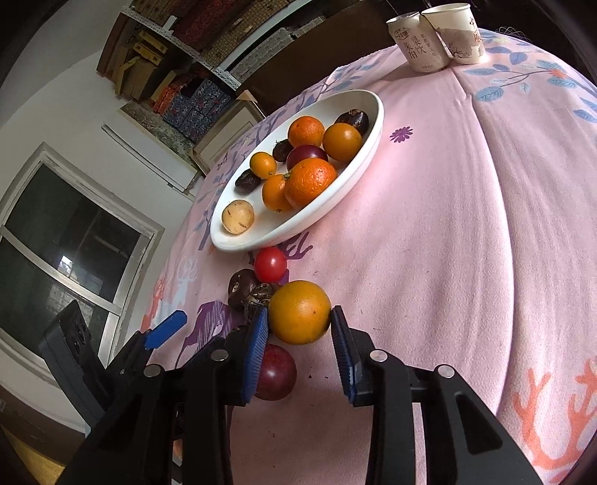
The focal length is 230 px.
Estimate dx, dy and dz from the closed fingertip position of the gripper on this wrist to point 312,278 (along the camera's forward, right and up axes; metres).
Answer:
(0.049, 0.009, 0.018)

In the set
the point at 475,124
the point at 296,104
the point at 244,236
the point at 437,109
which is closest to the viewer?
the point at 475,124

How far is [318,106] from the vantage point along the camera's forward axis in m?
0.288

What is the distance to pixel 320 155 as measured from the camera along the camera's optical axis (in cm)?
19.8

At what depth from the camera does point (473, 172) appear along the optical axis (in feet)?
0.383

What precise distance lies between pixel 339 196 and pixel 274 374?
13.0 cm

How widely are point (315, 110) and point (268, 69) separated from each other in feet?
3.088

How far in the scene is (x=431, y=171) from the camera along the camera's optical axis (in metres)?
0.144

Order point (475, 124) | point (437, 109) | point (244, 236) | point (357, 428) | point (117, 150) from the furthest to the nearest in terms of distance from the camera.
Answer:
1. point (117, 150)
2. point (244, 236)
3. point (437, 109)
4. point (475, 124)
5. point (357, 428)

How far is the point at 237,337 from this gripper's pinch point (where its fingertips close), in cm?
4.7

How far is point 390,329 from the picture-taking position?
0.383 ft

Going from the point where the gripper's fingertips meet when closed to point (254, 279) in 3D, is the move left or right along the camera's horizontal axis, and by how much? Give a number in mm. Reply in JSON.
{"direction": "left", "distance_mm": 42}

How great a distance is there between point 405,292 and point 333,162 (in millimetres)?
145

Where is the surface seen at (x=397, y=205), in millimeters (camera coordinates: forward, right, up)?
(154, 71, 36)

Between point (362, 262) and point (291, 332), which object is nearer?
point (291, 332)

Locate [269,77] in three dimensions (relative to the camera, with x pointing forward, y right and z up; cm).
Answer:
(90.7, -15.3, 90.0)

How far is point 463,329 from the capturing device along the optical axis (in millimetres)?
87

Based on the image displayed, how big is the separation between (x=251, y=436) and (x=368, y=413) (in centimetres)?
9.8

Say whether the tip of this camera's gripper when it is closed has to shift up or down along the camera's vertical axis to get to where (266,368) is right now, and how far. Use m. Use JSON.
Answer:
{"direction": "down", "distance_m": 0.030}

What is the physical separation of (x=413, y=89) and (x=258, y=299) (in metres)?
0.296

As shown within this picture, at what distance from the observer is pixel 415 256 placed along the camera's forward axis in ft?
0.417

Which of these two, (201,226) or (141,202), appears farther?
(141,202)

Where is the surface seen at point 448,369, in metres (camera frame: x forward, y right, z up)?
(0.062, 0.053, -0.041)

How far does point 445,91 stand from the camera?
16.6 cm

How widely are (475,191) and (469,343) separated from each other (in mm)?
94

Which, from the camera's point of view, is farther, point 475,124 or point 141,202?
point 141,202

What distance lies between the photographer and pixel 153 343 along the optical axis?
0.643 feet
